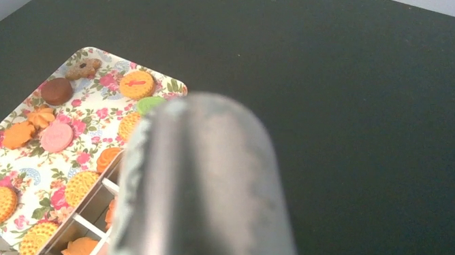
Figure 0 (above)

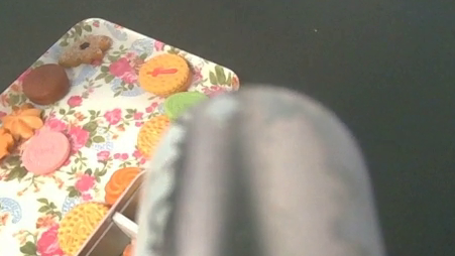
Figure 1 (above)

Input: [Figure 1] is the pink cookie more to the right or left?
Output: left
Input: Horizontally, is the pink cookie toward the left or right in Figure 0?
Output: left
